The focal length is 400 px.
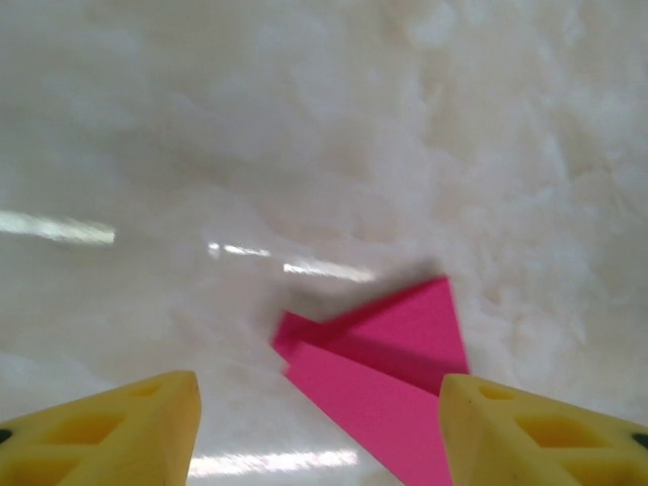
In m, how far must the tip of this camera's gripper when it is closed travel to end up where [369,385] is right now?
0.057

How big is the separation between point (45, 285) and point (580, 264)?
24.1 centimetres

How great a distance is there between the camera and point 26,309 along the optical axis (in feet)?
0.399

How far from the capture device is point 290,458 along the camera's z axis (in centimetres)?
15.9

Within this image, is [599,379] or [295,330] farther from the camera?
[599,379]

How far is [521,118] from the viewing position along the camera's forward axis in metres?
0.184

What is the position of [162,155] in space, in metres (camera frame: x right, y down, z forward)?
(-0.051, -0.030, 0.131)

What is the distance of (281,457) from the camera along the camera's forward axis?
0.519ft

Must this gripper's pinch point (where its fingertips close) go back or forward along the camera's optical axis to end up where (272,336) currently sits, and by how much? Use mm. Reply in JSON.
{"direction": "forward", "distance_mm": 57}

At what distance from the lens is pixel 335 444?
166 mm

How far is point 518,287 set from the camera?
0.195 meters

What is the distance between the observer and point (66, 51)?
11.8 centimetres

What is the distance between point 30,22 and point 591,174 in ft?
0.804

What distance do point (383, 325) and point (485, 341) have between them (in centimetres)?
6.9

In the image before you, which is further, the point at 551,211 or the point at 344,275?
the point at 551,211

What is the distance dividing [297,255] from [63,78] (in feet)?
0.307

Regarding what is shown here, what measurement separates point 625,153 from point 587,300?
0.269ft

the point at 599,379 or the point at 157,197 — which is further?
the point at 599,379

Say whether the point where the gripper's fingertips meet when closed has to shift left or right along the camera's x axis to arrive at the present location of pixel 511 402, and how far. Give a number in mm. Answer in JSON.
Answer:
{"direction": "right", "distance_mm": 36}

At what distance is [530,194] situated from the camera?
7.52 inches

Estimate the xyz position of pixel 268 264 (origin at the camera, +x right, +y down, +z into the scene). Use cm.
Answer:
(-1.8, 0.7, 14.8)

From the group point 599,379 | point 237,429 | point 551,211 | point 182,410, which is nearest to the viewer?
point 182,410

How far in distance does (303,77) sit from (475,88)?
80mm

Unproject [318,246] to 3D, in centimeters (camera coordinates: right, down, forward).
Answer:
(0.0, 0.0, 15.4)

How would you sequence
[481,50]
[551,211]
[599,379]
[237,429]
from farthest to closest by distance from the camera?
[599,379] → [551,211] → [481,50] → [237,429]

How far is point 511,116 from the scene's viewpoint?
7.16 inches

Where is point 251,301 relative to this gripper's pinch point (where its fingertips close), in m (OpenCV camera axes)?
(-0.025, -0.014, 0.053)
